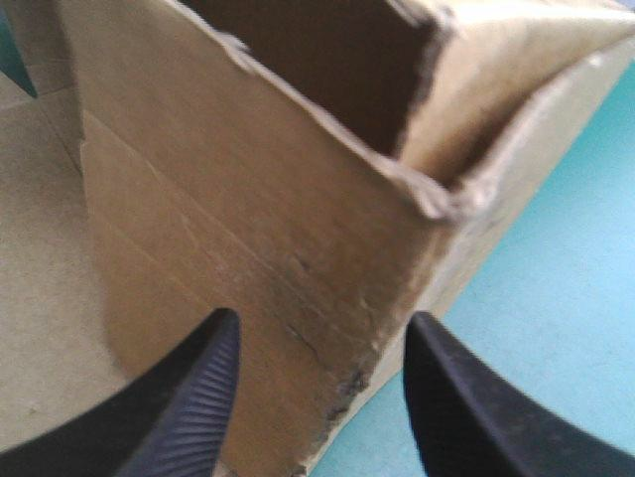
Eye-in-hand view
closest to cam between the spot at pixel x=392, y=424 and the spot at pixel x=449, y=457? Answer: the spot at pixel x=449, y=457
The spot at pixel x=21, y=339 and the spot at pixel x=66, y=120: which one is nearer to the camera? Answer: the spot at pixel x=21, y=339
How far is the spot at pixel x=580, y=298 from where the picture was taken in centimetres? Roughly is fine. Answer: 29 centimeters
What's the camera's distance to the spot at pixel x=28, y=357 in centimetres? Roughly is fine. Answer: 23 centimeters
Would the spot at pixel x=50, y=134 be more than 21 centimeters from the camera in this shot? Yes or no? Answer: yes
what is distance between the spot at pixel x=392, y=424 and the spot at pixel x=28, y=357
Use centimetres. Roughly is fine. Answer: 17 centimeters
